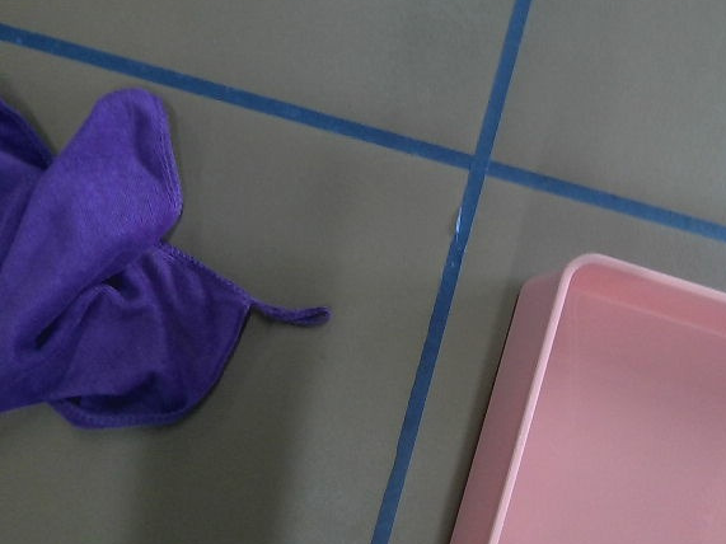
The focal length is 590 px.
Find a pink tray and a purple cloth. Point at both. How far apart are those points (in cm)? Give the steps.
Pink tray: at (649, 432), depth ≈ 37.2 cm
Purple cloth: at (120, 328), depth ≈ 34.6 cm
Offset in the image plane ≈ 33.0 cm
Depth offset = 37.2 - 34.6 = 2.6 cm
Distance = √(offset in the image plane² + depth offset²) = √(33.0² + 2.6²) = 33.1 cm
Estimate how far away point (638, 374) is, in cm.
37.3
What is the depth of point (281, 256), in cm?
36.4
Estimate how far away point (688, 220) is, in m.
0.380
